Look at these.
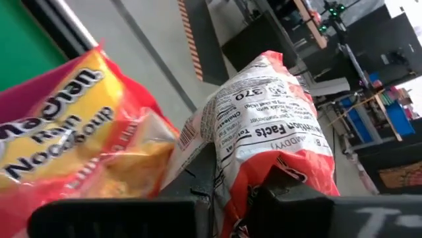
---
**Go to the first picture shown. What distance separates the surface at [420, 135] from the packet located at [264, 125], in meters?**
5.020 m

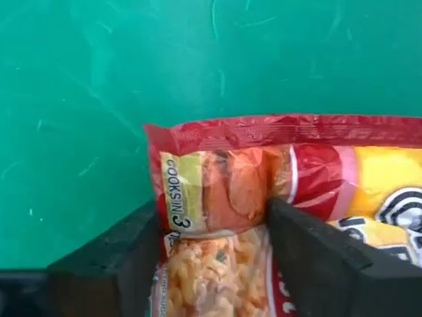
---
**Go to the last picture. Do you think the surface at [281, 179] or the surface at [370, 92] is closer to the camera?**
the surface at [281, 179]

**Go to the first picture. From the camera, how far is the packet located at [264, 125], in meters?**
0.081 m

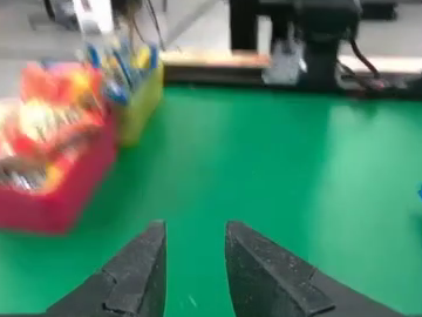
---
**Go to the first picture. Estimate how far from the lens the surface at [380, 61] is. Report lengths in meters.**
2.368 m

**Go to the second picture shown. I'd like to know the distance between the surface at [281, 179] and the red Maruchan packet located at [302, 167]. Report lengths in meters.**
0.008 m

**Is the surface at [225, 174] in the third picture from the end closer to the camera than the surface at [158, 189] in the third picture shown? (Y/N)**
Y

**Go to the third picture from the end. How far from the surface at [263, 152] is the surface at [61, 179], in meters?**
0.097 m

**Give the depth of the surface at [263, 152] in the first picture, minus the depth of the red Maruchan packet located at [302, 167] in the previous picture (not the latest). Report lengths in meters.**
-0.022 m

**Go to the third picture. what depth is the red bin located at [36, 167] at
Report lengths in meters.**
0.358 m

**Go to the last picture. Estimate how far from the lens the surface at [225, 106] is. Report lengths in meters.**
0.615 m

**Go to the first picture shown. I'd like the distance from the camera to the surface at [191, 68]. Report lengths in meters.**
1.740 m

